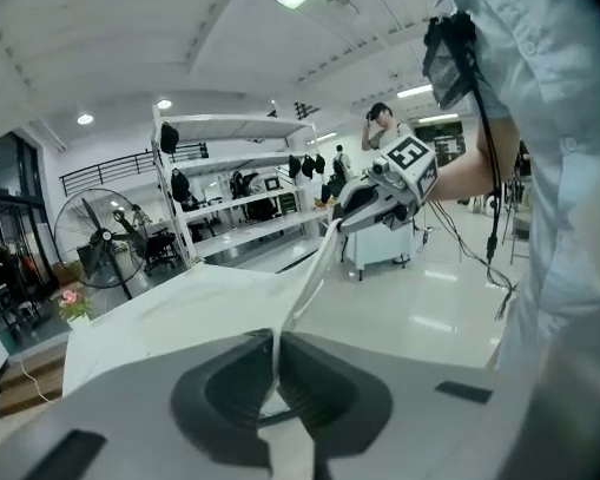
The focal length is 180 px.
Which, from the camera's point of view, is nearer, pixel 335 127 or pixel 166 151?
pixel 166 151

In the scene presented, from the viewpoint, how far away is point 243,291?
533mm

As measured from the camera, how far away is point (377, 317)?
131.8 centimetres

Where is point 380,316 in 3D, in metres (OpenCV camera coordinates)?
(0.656, 0.605, 1.328)

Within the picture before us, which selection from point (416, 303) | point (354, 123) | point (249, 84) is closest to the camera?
point (416, 303)

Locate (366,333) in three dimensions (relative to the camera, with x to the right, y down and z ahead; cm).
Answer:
(49.9, 67.5, 119.9)

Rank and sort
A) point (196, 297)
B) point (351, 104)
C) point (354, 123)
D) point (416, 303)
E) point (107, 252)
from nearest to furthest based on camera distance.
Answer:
point (196, 297) < point (107, 252) < point (416, 303) < point (351, 104) < point (354, 123)

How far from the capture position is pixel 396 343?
3.480ft

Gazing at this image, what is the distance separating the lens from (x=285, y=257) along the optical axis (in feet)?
8.116

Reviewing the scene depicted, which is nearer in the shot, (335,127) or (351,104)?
(351,104)

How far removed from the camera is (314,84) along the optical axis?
2580mm

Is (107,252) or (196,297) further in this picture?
(107,252)

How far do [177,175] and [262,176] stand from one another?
3.331 feet

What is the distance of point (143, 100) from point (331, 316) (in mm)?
6867

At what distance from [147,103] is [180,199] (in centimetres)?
560.0

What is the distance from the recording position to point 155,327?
377 mm

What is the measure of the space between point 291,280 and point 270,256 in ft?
6.665

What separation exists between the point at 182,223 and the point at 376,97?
4.969 metres

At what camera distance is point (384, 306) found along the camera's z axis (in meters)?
1.430

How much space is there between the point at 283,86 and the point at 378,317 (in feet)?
11.626

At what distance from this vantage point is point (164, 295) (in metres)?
0.561

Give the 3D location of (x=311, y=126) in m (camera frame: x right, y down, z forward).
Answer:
(0.200, -1.596, 2.309)

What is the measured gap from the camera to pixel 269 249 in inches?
107.51
